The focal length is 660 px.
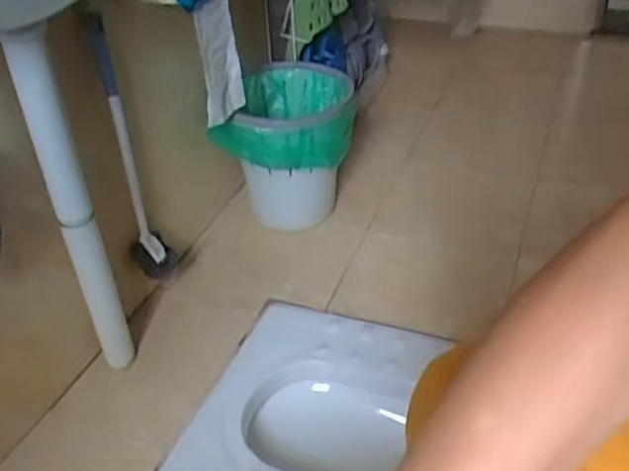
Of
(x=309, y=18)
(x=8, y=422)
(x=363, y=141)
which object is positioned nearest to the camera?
(x=8, y=422)

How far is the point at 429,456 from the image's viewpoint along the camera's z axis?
0.28 metres

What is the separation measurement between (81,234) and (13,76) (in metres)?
0.23

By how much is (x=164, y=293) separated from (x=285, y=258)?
23.7 cm

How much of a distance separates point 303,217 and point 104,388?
20.26 inches

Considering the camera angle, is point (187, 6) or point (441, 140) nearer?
point (187, 6)

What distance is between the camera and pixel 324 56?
148.7 cm

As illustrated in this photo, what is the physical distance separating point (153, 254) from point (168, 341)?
155 millimetres

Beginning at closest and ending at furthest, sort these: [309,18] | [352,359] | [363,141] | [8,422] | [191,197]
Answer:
1. [8,422]
2. [352,359]
3. [191,197]
4. [309,18]
5. [363,141]

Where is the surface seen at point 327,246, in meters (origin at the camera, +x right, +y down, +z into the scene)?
(0.027, 0.023, 1.325)

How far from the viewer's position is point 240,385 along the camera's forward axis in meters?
1.07

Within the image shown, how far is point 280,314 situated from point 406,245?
0.28m

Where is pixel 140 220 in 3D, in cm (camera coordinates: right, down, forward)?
(-29.0, -2.6, 110.7)

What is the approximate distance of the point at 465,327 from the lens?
1.14m

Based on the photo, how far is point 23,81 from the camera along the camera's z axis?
784mm

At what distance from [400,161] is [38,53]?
0.94 metres

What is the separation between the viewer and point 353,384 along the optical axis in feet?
3.57

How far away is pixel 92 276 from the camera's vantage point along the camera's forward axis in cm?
96.4

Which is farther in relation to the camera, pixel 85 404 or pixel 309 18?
pixel 309 18

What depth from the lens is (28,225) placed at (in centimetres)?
88.9

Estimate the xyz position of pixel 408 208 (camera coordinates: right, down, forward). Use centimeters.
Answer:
(22.4, -6.4, 157.0)

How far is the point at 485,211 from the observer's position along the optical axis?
1.68 m

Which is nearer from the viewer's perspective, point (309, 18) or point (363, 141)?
point (309, 18)
